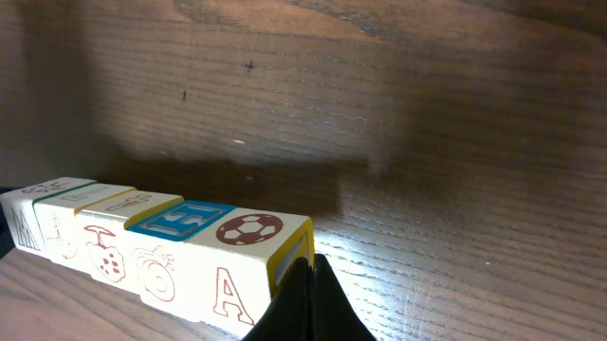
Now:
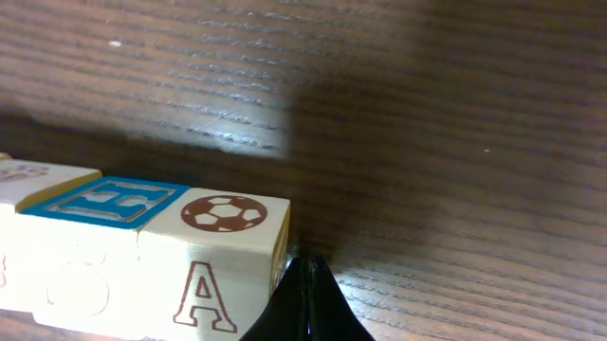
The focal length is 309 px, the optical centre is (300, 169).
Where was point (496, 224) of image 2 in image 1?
[500, 316]
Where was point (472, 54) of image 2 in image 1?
[471, 199]
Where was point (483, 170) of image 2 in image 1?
[485, 275]
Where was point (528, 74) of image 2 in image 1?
[511, 214]
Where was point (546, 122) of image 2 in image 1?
[528, 246]
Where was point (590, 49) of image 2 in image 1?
[551, 202]
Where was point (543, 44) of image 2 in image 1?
[518, 196]
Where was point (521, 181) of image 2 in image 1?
[515, 286]
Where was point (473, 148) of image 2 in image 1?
[477, 259]
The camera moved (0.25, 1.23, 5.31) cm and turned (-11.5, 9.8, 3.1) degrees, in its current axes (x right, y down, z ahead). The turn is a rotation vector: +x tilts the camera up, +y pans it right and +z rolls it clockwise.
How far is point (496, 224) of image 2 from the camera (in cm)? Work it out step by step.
Same point in image 1: (500, 316)
Lens distortion: small
Corrected for the turn = (500, 316) rotated by (11.5, -9.8, -3.1) degrees = (427, 229)
Disparity in x = 427 - 496 = -69 px
Pixels from centre = 427 - 300 = 127 px
Depth = (focal length × move right - pixels from centre × move ahead) / disparity = (309 × 0.25 - 127 × 5.31) / (-69) = (77.25 - 674.37) / (-69) = -597.12 / (-69) = 8.7 cm
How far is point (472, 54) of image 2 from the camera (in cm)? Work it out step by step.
Same point in image 1: (471, 199)
Lens distortion: small
Corrected for the turn = (471, 199) rotated by (11.5, -9.8, -3.1) degrees = (407, 129)
Disparity in y = 129 - 54 = 75 px
Pixels from centre = 129 - 169 = -40 px
Depth = (focal length × move down - pixels from centre × move ahead) / disparity = (309 × 1.23 - (-40) × 5.31) / 75 = (380.07 - (-212.4)) / 75 = 592.47 / 75 = 7.9 cm
